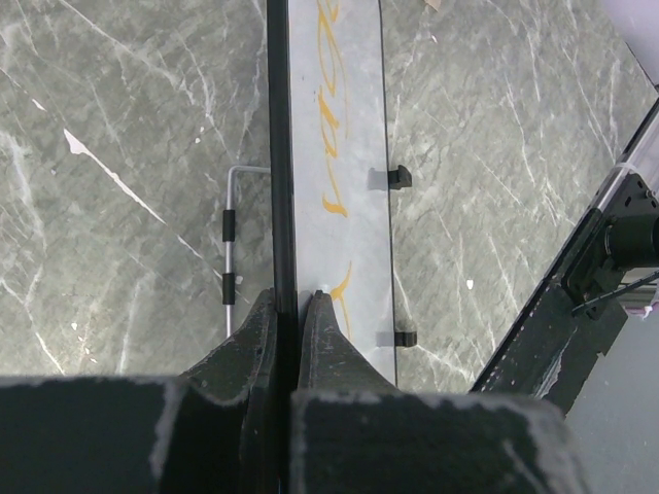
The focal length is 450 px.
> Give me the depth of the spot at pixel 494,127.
It's about 50.1 cm away.
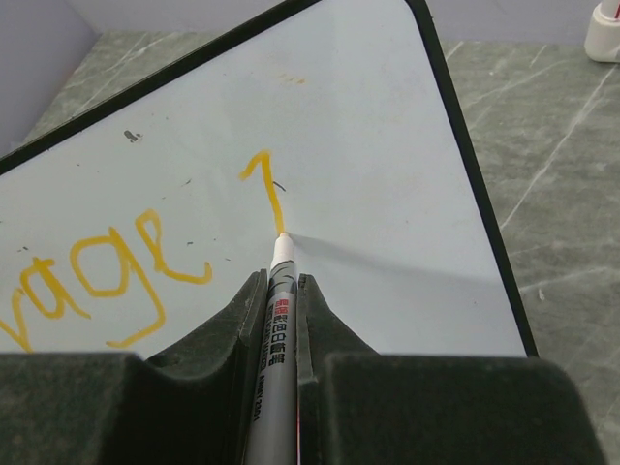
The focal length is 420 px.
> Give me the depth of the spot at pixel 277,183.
It's about 17.0 cm away.
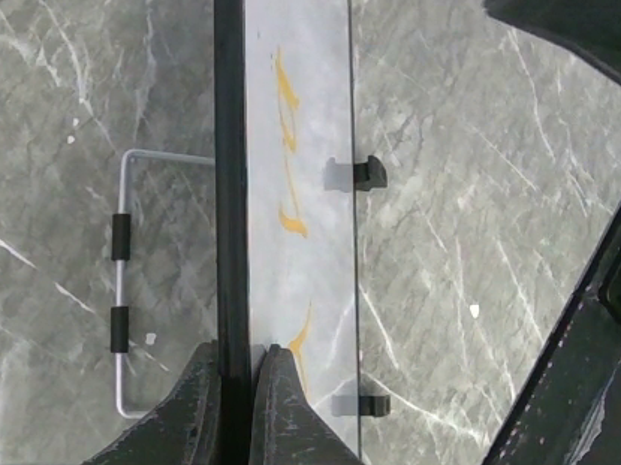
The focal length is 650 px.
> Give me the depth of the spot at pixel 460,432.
It's about 46.5 cm away.
